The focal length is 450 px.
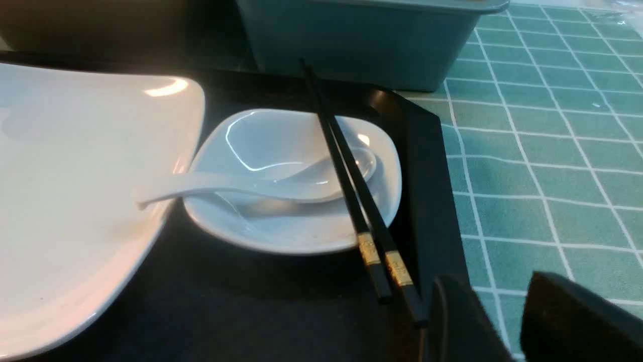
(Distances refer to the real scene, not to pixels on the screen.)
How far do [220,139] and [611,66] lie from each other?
0.405 m

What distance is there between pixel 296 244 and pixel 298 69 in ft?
0.702

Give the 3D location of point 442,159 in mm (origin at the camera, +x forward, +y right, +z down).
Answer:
(293, 72, -19)

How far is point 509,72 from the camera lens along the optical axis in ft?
1.459

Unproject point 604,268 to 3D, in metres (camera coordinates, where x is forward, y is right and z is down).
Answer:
(0.275, 0.164, 0.047)

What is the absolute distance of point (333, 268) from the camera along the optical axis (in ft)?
0.850

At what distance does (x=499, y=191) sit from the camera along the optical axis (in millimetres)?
320

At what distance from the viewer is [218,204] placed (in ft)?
0.851

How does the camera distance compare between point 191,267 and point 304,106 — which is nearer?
point 191,267

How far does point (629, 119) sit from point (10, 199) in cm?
47.4

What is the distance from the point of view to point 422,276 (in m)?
0.223

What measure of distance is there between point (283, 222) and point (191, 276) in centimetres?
6.0

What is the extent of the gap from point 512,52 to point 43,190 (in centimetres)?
43.8

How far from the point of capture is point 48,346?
0.623 ft

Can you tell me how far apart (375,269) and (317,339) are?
1.97 inches

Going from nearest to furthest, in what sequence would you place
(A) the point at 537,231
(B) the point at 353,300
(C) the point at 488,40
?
(B) the point at 353,300 → (A) the point at 537,231 → (C) the point at 488,40

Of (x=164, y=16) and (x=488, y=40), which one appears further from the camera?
(x=488, y=40)

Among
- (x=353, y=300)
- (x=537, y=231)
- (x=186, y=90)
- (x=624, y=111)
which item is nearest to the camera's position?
(x=353, y=300)

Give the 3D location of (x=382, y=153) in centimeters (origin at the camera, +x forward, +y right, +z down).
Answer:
(28.8, 3.3, -2.3)

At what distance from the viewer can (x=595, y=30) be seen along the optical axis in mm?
527

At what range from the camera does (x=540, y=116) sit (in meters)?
0.392

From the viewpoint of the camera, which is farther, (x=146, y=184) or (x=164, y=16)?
(x=164, y=16)

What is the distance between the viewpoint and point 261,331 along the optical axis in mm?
228
